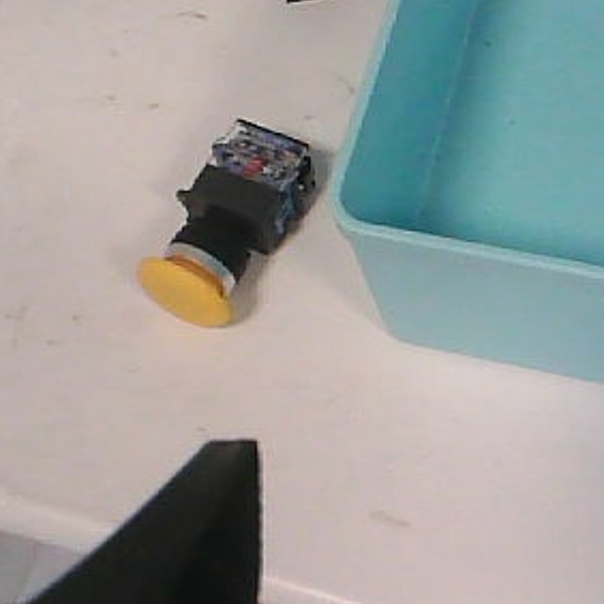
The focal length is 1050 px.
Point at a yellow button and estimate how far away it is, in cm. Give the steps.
Position in the image: (180, 285)
Edges: (139, 266), (233, 313)
Size in the image = sqrt((233 - 139)**2 + (313 - 266)**2) = 105 px
Real size ~ 3.8 cm
Depth = focal length * real size / size in the image = 1050 * 3.8 / 105 = 38.0 cm
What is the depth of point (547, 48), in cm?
46.7
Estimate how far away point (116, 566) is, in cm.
8.5
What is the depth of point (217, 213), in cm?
40.5
